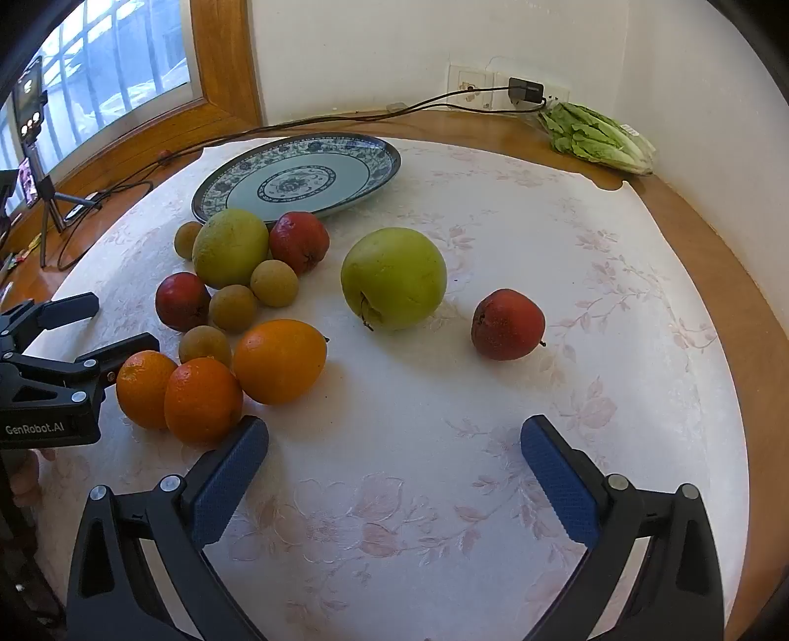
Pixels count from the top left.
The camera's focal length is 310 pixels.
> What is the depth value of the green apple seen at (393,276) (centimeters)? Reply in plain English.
From where the picture was taken, the green apple seen at (393,276) is about 11.6 cm away.
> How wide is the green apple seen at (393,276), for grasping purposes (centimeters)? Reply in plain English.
To grasp the green apple seen at (393,276), the gripper must open about 4.5 cm.
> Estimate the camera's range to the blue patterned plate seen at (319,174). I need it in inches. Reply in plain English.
In camera coordinates, the blue patterned plate seen at (319,174) has a depth of 9.3 in.
